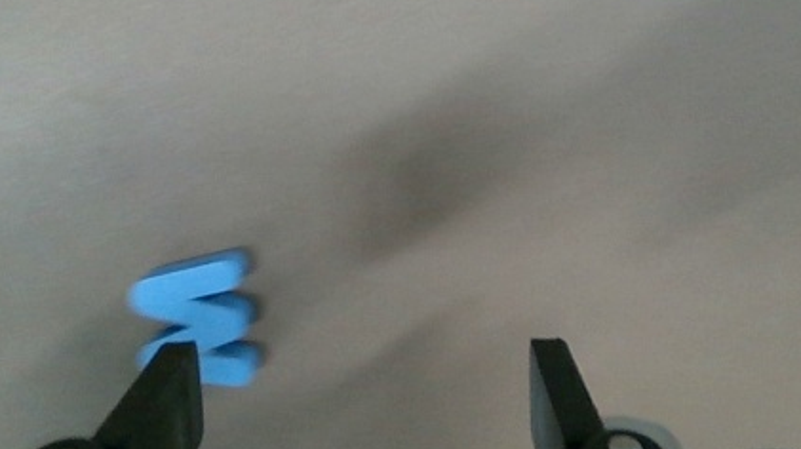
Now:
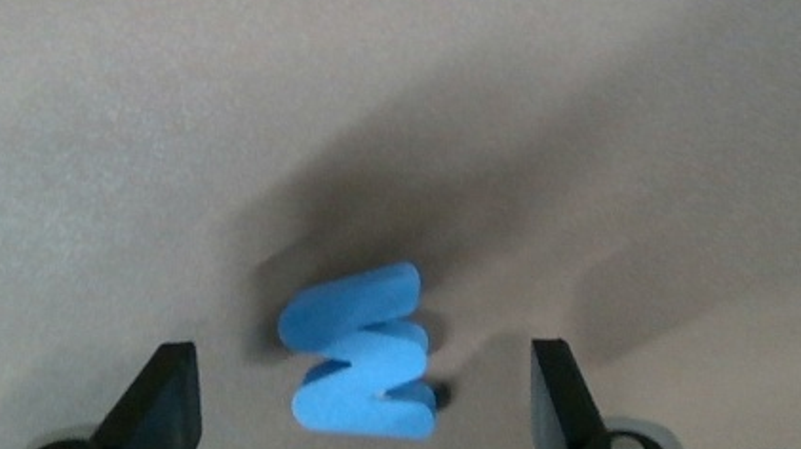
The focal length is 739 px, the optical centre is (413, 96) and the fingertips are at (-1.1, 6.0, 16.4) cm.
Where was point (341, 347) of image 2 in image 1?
[181, 314]
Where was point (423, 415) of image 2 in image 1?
[243, 367]
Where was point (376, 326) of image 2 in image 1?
[205, 298]
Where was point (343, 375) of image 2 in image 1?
[181, 336]
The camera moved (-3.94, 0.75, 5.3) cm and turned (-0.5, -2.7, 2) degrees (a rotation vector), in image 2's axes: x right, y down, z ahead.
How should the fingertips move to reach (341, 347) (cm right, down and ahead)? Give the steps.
Same point in image 1: (181, 314)
Lens distortion: small
Without the rotation = (181, 314) rotated by (0.5, 2.7, -2) degrees = (227, 311)
Parallax in x = 227 - 341 = -114 px
Pixels from centre = 227 - 413 = -186 px
Depth = (focal length * move right - pixels from centre * move ahead) / parallax = (739 * (-3.94) - (-186) * 5.3) / (-114) = (-2911.66 - (-985.8)) / (-114) = -1925.86 / (-114) = 16.9 cm
Right of the camera = (x - centre x) * depth / focal length = (341 - 413) * 16.9 / 739 = -1.6 cm
Down from the camera = (y - centre y) * depth / focal length = (347 - 96) * 16.9 / 739 = 5.7 cm
Offset = (right, down, depth) - fingertips = (-1.6, 5.7, 16.9) - (-1.1, 6.0, 16.4) = (-0.5, -0.3, 0.5) cm
If I closed now, would that point be between the fingertips? yes
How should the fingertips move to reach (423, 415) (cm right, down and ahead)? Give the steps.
Same point in image 1: (243, 367)
Lens distortion: small
Without the rotation = (243, 367) rotated by (0.5, 2.7, -2) degrees = (289, 362)
Parallax in x = 289 - 423 = -134 px
Pixels from centre = 289 - 413 = -124 px
Depth = (focal length * move right - pixels from centre * move ahead) / parallax = (739 * (-3.94) - (-124) * 5.3) / (-134) = (-2911.66 - (-657.2)) / (-134) = -2254.46 / (-134) = 16.8 cm
Right of the camera = (x - centre x) * depth / focal length = (423 - 413) * 16.8 / 739 = 0.2 cm
Down from the camera = (y - centre y) * depth / focal length = (415 - 96) * 16.8 / 739 = 7.3 cm
Offset = (right, down, depth) - fingertips = (0.2, 7.3, 16.8) - (-1.1, 6.0, 16.4) = (1.3, 1.3, 0.4) cm
If I closed now, would that point be between the fingertips? maybe
